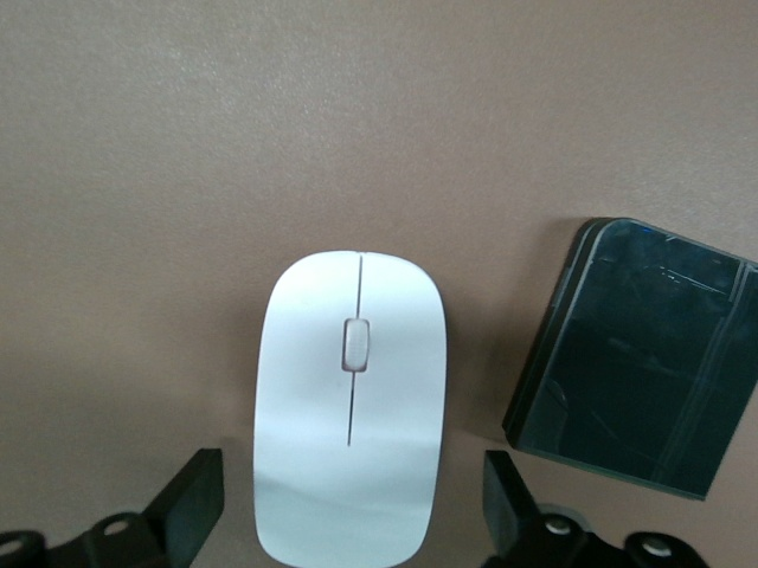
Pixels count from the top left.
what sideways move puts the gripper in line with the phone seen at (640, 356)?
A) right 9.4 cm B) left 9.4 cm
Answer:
A
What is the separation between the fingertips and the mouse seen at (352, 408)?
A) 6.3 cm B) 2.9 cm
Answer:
B
